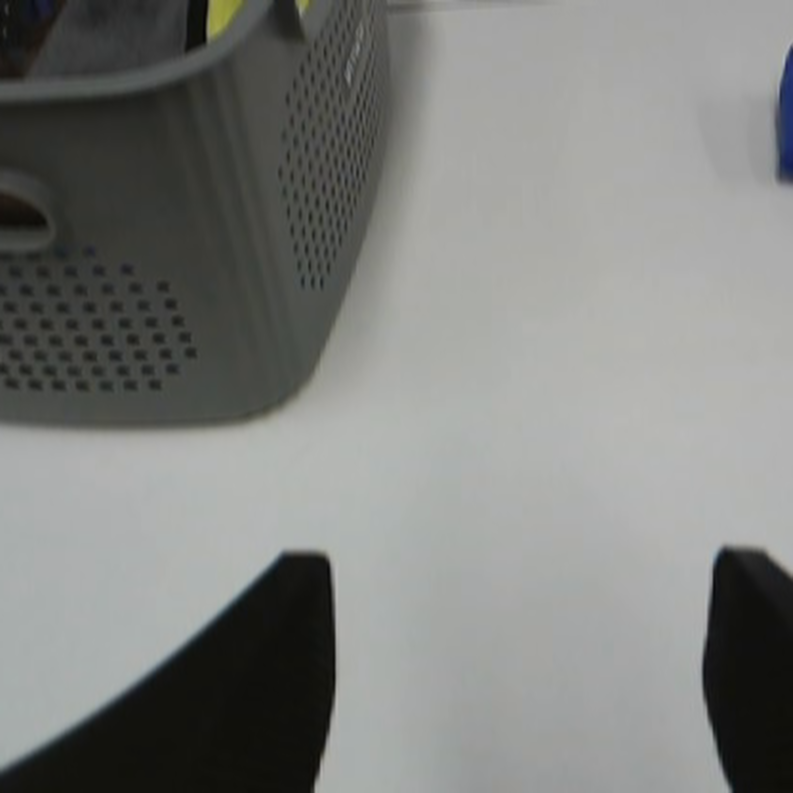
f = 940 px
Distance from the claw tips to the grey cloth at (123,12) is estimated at 42.7 cm.
